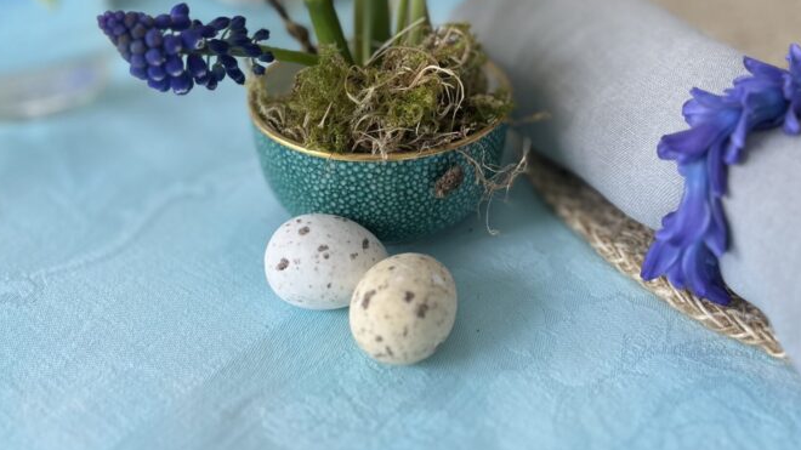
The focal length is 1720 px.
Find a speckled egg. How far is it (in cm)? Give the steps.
Location: (319, 260)
Edge pixels: (265, 273), (381, 245)
Apparent span = √((381 - 265)² + (273 - 245)²) = 119 px
Actual span ≈ 3.3 cm
Depth = focal length · actual span / apparent span = 1720 · 3.3 / 119 = 47.7 cm
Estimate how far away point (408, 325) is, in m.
0.450
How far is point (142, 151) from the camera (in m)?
0.574
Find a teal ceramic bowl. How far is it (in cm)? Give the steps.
Location: (380, 181)
Edge pixels: (261, 165), (484, 191)
Apparent span = √((484 - 261)² + (191 - 165)²) = 225 px
Actual span ≈ 6.3 cm
Depth = focal length · actual span / apparent span = 1720 · 6.3 / 225 = 48.2 cm
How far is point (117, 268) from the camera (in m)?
0.503
